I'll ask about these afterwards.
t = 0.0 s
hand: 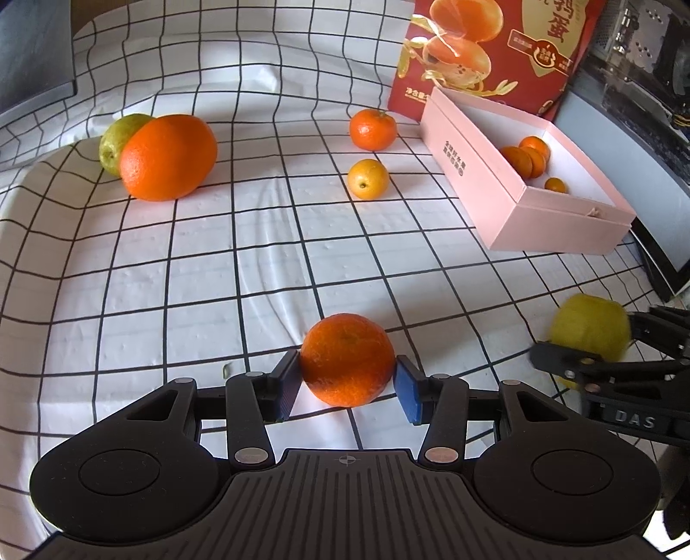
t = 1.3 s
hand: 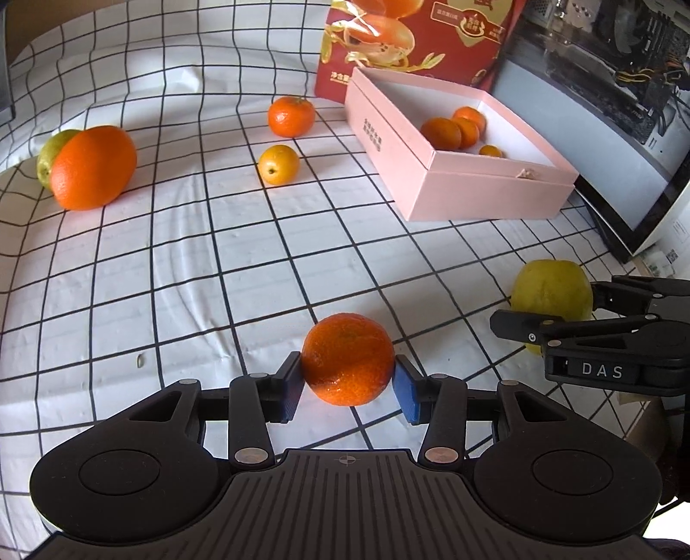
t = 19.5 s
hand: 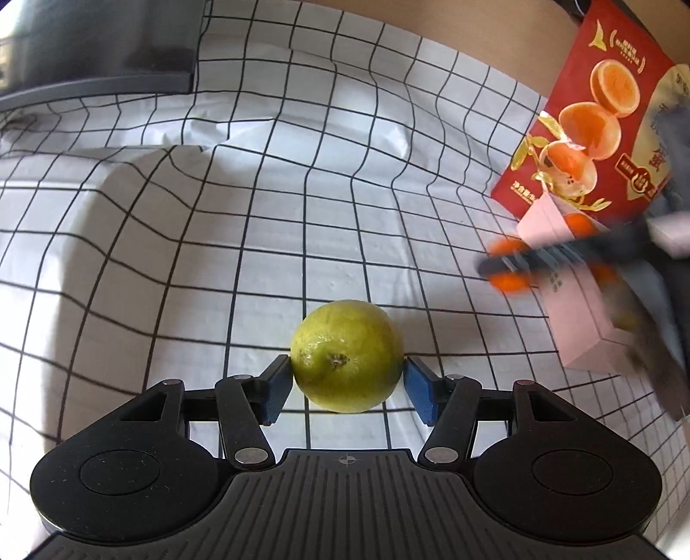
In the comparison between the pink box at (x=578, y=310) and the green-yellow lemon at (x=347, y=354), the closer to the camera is the green-yellow lemon.
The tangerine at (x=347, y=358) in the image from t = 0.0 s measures 4.1 centimeters across.
